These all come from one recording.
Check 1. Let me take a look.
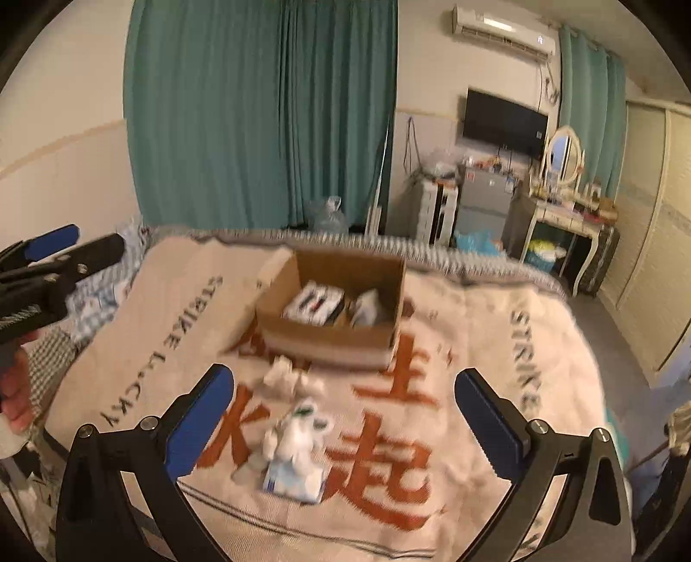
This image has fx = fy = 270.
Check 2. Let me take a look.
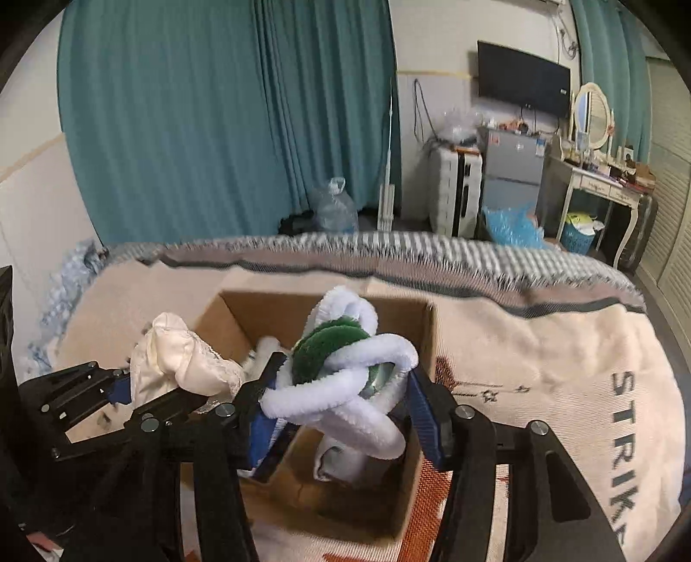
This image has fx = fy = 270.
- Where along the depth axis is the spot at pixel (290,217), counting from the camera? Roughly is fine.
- 201 cm
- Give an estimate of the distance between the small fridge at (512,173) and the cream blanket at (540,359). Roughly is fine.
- 143 cm
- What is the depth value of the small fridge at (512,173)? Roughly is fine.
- 121 cm
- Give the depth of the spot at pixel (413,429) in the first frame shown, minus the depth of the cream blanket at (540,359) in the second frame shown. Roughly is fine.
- 8 cm
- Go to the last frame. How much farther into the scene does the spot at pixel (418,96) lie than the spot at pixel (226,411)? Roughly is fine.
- 130 cm
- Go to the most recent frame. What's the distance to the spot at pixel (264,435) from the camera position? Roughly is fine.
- 8 cm
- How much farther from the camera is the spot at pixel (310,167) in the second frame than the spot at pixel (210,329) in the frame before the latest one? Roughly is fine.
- 138 cm
